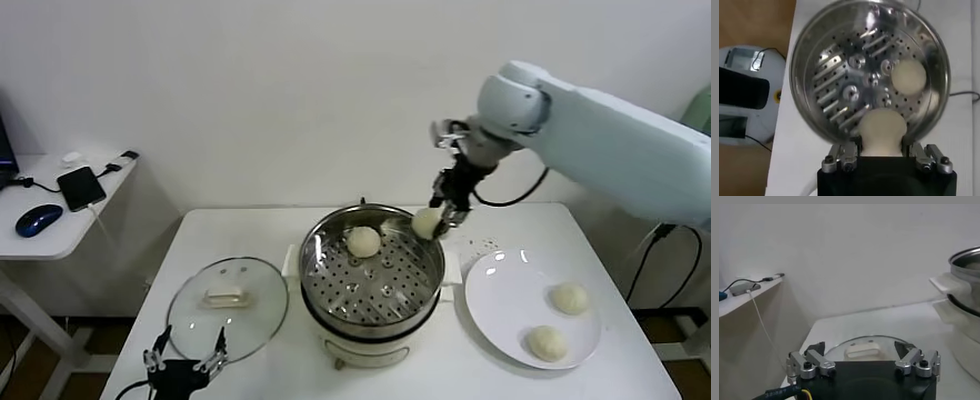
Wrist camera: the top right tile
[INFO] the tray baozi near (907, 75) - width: 2.9 in
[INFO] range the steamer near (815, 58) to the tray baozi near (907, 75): 7.9 in
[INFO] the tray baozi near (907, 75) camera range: 14.2 in
